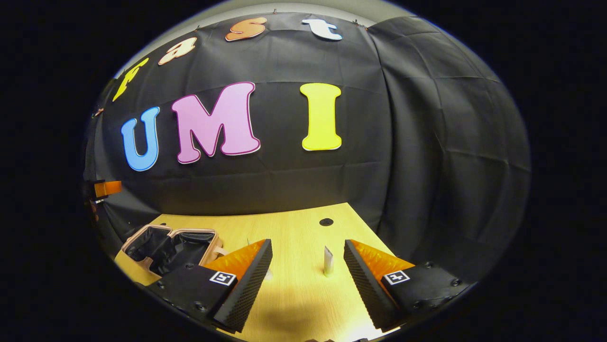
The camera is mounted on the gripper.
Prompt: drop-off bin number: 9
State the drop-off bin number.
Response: 9

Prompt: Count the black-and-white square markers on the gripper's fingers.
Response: There are two markers.

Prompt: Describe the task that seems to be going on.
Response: The gripper seems to be about to pick up a small upright object from the table.

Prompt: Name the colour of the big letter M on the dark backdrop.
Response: Pink

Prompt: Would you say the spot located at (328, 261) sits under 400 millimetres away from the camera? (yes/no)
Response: yes

